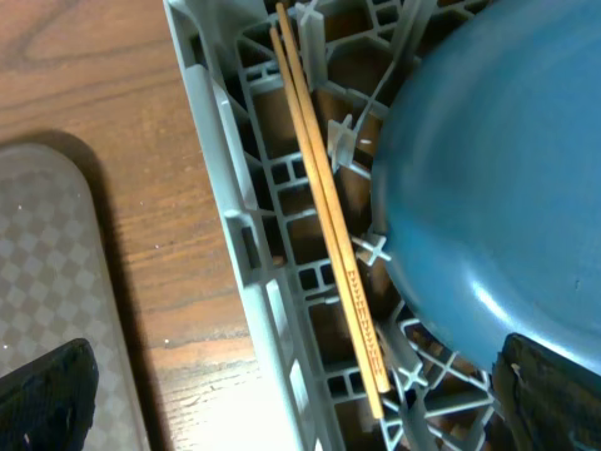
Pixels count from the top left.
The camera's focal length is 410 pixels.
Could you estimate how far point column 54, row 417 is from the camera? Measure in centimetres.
Around 7.9 cm.
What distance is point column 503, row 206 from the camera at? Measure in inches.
Around 6.3 in.
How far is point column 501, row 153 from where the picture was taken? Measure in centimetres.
Around 16.1 cm.
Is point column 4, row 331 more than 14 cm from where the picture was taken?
Yes.
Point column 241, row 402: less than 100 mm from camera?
No.
